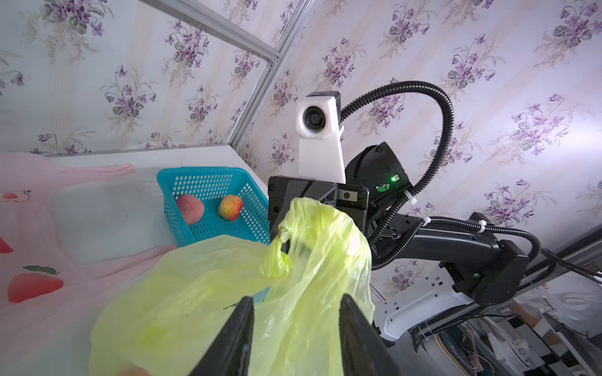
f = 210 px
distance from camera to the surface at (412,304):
17 inches.
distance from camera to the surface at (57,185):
17 inches.
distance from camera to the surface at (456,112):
25 inches.
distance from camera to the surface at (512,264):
12 inches.
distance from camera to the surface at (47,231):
14 inches.
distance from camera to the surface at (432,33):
24 inches.
